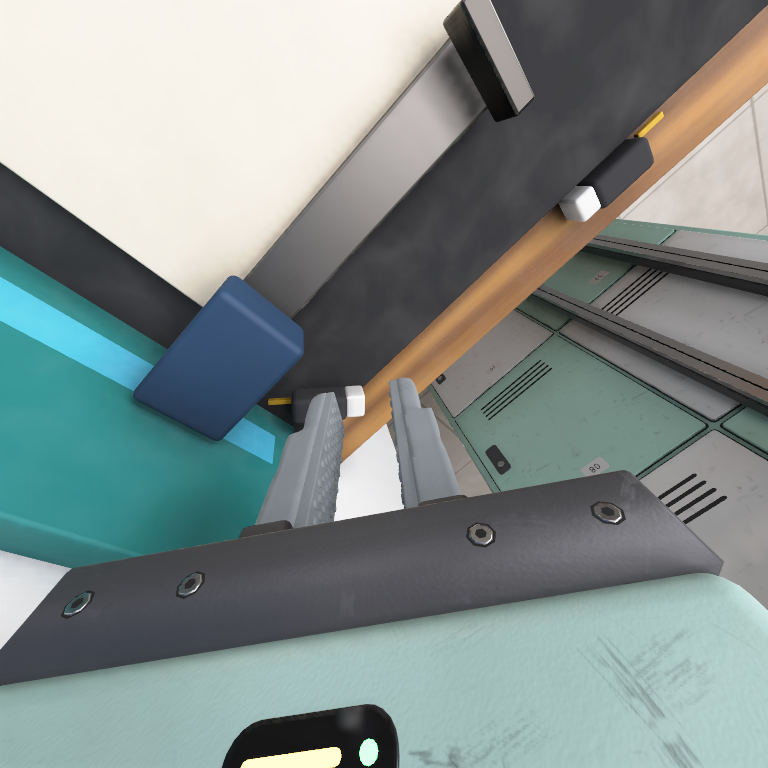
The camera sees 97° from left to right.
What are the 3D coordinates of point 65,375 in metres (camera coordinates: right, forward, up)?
(-0.181, 0.192, 0.005)

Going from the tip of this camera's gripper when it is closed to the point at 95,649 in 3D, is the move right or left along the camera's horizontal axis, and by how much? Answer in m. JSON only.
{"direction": "left", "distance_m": 0.036}

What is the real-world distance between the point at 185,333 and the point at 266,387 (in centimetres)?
5.6

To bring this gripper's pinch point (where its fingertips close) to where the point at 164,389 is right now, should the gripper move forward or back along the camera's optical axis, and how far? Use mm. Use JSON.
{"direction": "forward", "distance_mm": 58}

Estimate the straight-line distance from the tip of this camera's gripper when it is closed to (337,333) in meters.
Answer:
0.160

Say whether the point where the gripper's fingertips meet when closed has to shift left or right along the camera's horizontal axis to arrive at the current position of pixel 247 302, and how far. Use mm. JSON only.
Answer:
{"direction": "left", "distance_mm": 74}

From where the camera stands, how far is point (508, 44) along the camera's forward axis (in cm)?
18.0

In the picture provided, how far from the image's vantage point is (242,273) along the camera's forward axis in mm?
254

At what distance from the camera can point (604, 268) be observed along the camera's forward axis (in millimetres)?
666

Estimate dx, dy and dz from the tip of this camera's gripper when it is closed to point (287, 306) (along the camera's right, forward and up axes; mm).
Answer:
(-67, 109, 69)

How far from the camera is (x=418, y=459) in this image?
0.311ft

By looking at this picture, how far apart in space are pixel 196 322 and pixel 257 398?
2.37 inches

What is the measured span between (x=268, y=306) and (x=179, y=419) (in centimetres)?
9.5

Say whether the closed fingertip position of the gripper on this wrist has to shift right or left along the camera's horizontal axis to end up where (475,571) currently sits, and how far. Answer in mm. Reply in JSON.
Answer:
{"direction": "right", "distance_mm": 22}

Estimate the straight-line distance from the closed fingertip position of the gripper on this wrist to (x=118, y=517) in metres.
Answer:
0.131

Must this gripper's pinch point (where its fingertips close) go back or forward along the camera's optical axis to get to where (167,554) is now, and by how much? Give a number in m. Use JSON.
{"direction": "back", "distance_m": 0.087}

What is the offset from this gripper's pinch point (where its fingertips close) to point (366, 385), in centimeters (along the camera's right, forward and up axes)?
(-1.0, 19.4, 0.8)

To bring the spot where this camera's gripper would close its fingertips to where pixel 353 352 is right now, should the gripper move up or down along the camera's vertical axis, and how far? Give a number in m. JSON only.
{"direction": "up", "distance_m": 0.038}

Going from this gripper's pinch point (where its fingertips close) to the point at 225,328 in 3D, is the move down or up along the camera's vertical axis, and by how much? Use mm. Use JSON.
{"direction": "up", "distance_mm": 42}

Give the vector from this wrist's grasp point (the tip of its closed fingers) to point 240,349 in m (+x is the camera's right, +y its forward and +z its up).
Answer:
(-0.080, 0.055, 0.031)
